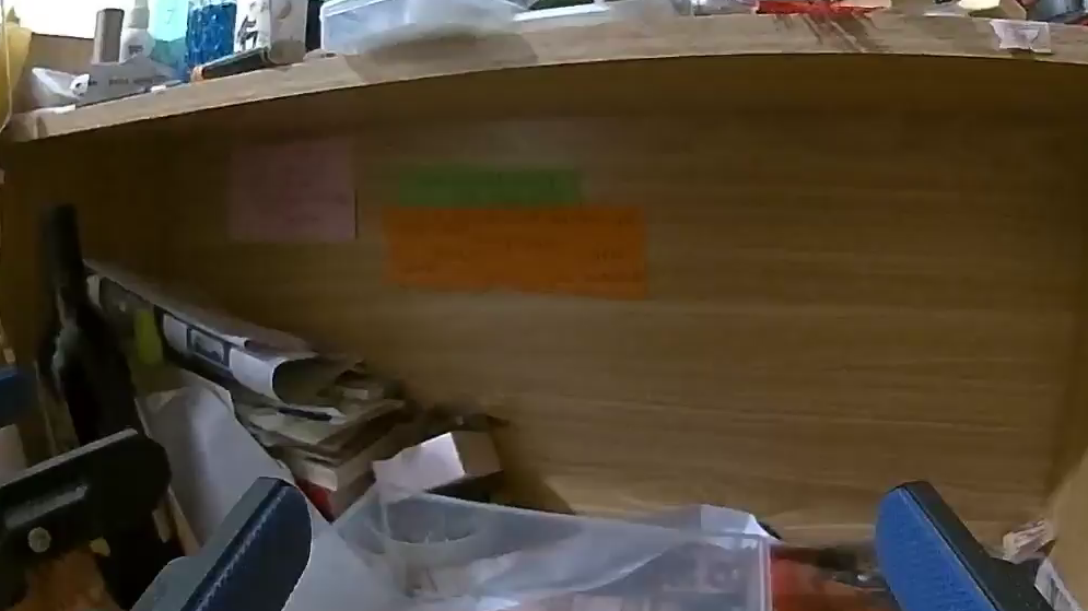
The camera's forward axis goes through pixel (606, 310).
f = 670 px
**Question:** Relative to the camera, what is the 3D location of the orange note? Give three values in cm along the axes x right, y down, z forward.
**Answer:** (-0.3, -3.4, 47.9)

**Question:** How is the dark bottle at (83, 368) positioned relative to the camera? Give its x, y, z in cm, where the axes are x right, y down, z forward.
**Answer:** (-33.9, 4.7, 35.4)

